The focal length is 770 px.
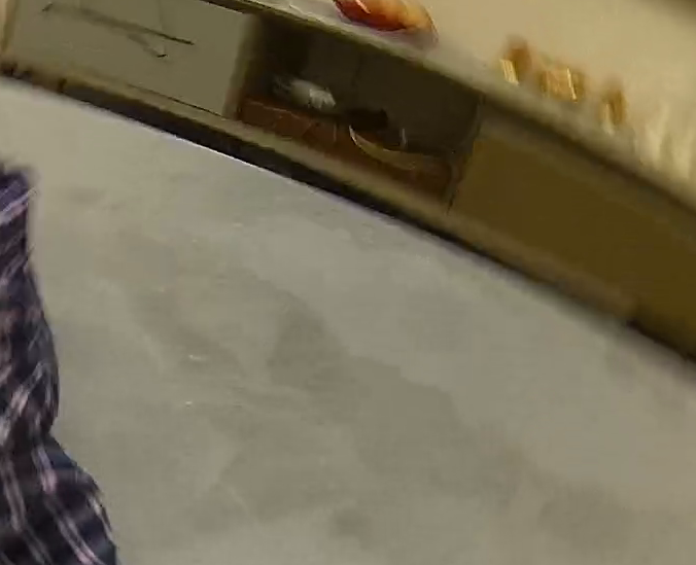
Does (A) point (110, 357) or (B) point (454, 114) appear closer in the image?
(A) point (110, 357)

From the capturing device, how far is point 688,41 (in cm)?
160.8

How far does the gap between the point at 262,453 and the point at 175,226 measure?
0.555 ft

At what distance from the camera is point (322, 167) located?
160.5 cm

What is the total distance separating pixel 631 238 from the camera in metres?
1.453

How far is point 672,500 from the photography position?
0.344 meters

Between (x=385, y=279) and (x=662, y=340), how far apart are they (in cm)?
126.4

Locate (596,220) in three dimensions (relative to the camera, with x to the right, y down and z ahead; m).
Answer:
(0.491, -0.138, 1.463)

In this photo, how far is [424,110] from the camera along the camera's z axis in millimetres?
1704

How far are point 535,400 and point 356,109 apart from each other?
1395 mm

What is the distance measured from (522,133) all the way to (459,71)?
17.2cm

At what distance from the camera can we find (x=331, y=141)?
1.599 meters

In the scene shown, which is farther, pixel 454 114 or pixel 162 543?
pixel 454 114

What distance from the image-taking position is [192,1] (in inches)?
59.89

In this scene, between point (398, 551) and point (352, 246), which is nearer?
point (398, 551)

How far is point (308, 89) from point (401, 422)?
143.1cm

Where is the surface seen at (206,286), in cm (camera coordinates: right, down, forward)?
(-6.6, 0.2, 35.8)

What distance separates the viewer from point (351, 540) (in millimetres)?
249

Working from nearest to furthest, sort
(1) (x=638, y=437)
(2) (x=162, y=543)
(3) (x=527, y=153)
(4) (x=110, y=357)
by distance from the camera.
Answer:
(2) (x=162, y=543) < (4) (x=110, y=357) < (1) (x=638, y=437) < (3) (x=527, y=153)

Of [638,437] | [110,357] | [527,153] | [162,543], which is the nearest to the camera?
[162,543]

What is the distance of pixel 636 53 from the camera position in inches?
65.19

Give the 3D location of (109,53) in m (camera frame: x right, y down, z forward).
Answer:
(-0.500, -0.533, 1.613)

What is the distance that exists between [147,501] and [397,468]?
10.2cm
